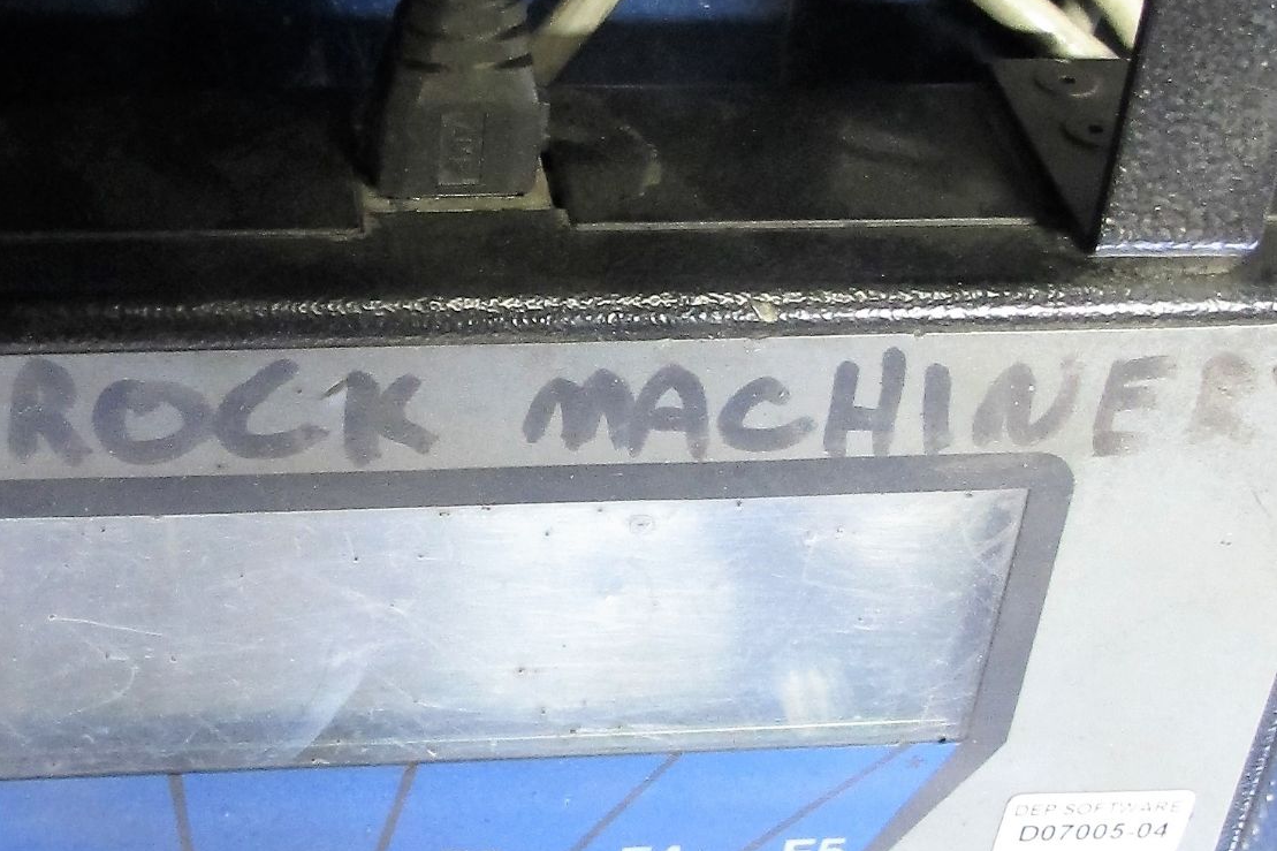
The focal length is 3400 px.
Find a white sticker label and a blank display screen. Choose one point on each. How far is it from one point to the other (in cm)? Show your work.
White sticker label: pixel (1092, 827), depth: about 46.5 cm
Blank display screen: pixel (427, 630), depth: about 43.8 cm
Difference across the image: about 9.6 cm
Depth difference = 46.5 - 43.8 = 2.7 cm
Total distance = sqrt(difference across the image^2 + depth difference^2) = sqrt(9.6^2 + 2.7^2) = 10.0 cm
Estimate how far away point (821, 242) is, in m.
0.419
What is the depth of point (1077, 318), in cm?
41.6
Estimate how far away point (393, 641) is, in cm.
43.8
